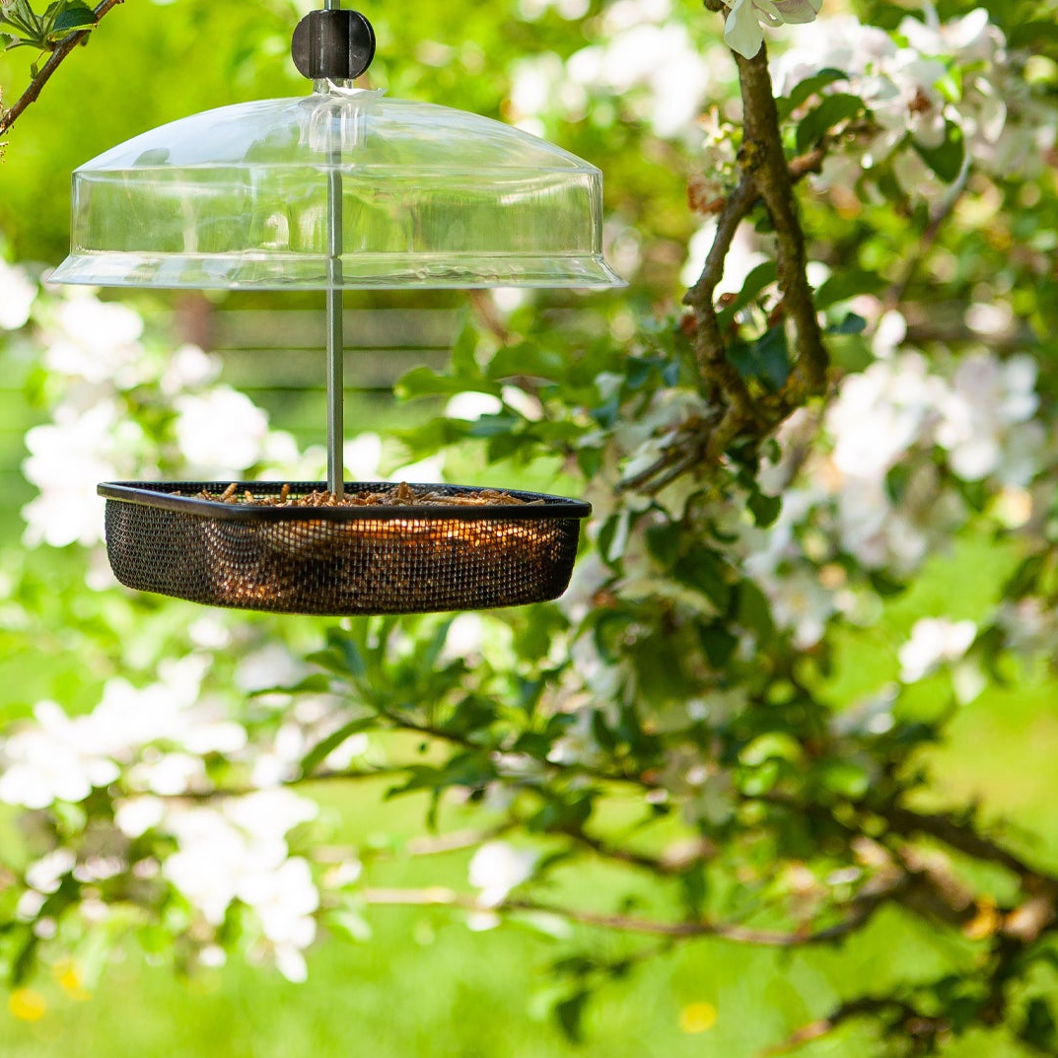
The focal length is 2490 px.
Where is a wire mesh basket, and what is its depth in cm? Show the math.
Pixel: (338, 545)
Edges: (107, 540), (573, 554)
Apparent size = √((573 − 107)² + (554 − 540)²) = 466 px
Real size ≈ 18.1 cm
Distance = focal length × real size ÷ apparent size = 2490 × 18.1 ÷ 466 = 96.7 cm
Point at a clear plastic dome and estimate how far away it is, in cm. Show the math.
Pixel: (354, 171)
Edges: (75, 202), (599, 202)
Apparent size = 599 − 75 = 524 px
Real size ≈ 21.1 cm
Distance = focal length × real size ÷ apparent size = 2490 × 21.1 ÷ 524 = 100.3 cm
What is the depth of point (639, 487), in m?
1.223
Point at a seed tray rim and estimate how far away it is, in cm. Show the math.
Pixel: (338, 511)
Edges: (99, 493), (587, 507)
Apparent size = √((587 − 99)² + (507 − 493)²) = 488 px
Real size ≈ 19.1 cm
Distance = focal length × real size ÷ apparent size = 2490 × 19.1 ÷ 488 = 97.5 cm
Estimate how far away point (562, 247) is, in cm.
102.1
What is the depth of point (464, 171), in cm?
98.9
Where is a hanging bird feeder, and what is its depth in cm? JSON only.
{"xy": [333, 241], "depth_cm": 99.4}
